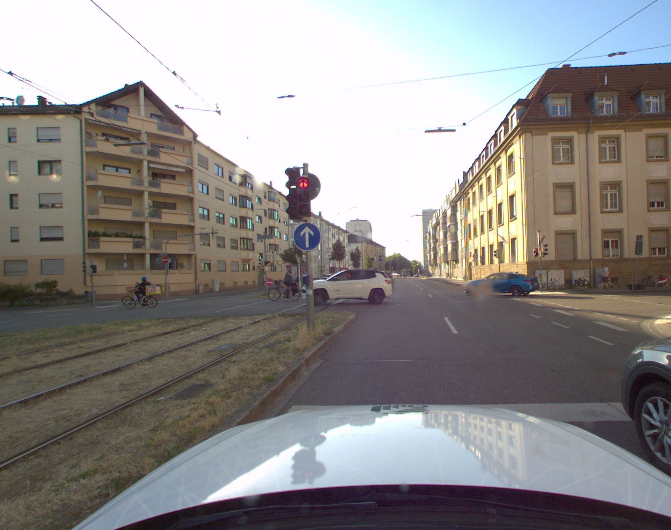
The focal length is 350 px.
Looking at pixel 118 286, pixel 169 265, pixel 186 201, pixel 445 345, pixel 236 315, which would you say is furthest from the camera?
pixel 186 201

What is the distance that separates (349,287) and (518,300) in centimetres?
817

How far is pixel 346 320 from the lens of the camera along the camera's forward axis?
1015 centimetres

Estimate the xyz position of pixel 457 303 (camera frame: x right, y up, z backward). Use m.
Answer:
(5.60, -1.75, -15.11)

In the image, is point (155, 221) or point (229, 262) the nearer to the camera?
point (155, 221)

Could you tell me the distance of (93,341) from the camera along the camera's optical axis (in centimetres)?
956

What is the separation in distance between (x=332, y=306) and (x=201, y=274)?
2736cm

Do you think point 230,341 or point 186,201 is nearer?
point 230,341

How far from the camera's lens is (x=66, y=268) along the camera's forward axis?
34028 mm

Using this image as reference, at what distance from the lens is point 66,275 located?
33998mm

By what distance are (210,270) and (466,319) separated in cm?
3560

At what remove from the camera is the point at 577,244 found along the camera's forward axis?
73.1 feet

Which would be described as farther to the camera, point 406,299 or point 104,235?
point 104,235

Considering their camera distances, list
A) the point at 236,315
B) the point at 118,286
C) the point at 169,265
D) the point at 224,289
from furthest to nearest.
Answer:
the point at 224,289
the point at 118,286
the point at 169,265
the point at 236,315

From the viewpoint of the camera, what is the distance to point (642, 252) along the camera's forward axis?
21221 millimetres

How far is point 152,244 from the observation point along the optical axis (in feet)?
114

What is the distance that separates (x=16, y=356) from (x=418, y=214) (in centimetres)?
3821

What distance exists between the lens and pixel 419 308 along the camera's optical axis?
13779 millimetres

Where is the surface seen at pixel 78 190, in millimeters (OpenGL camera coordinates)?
(-21111, 6119, -34005)

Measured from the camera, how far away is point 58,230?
3435cm

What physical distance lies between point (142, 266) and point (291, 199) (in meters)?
32.3

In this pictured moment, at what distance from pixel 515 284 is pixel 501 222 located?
41.3 feet

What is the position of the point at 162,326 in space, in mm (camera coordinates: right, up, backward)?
(-5105, -1885, -11773)
